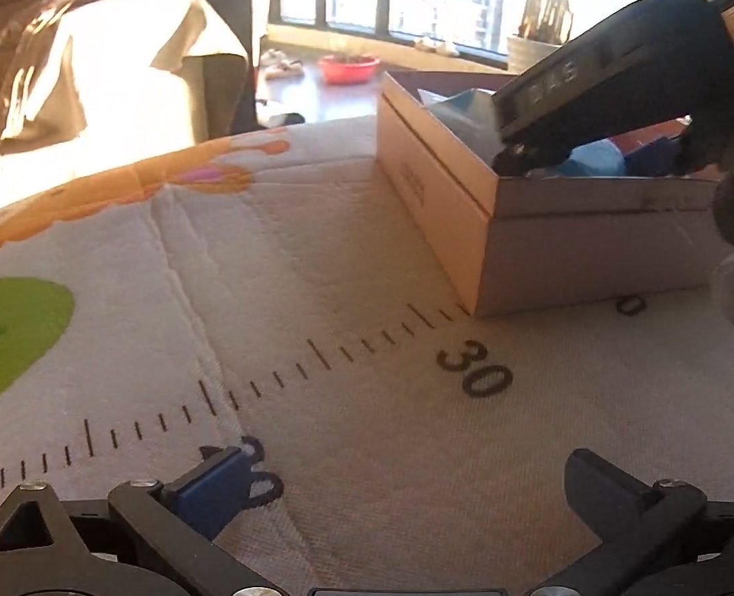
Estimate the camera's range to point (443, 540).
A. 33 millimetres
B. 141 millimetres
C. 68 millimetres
B

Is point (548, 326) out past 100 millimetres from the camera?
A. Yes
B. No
A

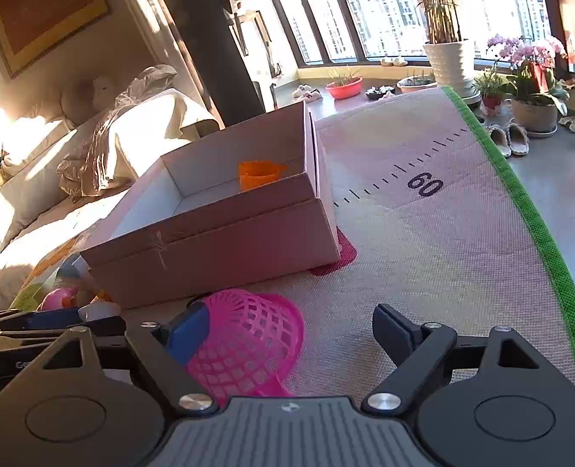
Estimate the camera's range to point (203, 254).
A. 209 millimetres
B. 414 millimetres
A

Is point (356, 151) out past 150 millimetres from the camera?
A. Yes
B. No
A

